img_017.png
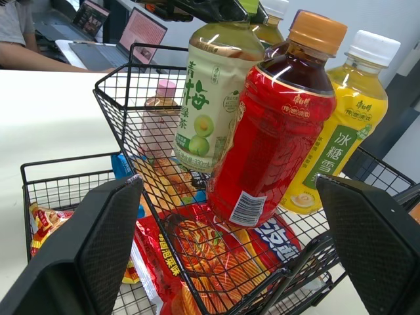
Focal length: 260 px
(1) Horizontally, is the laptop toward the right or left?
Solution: Left.
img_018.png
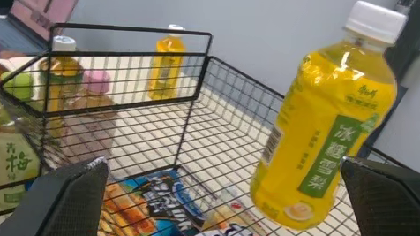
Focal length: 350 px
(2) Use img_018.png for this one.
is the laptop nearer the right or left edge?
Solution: Left.
